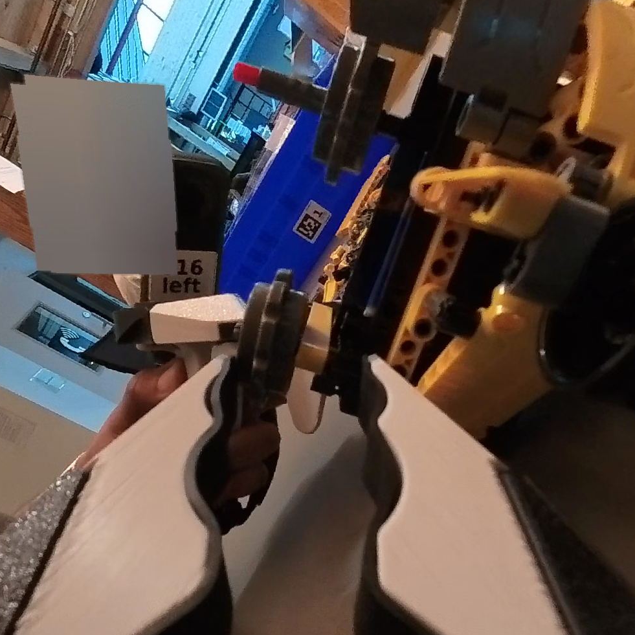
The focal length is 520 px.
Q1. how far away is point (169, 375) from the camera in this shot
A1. 23cm

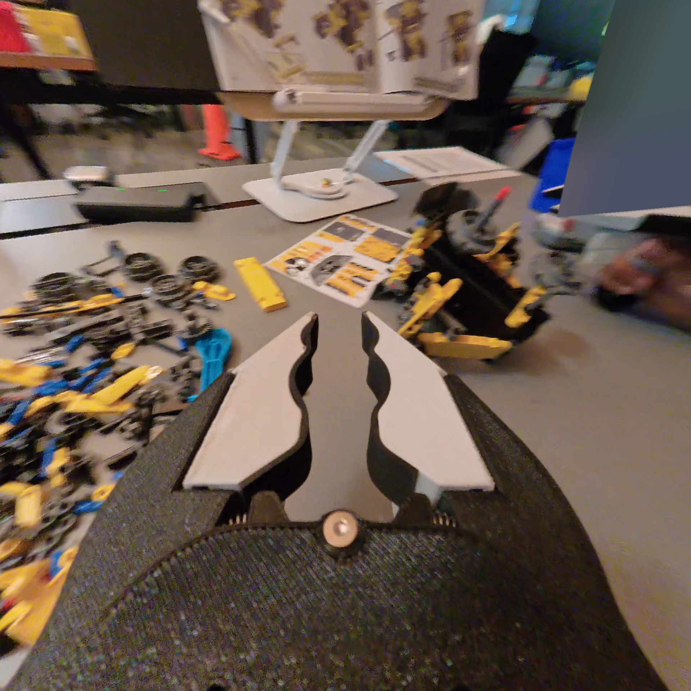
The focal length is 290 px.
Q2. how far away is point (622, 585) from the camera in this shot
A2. 16cm

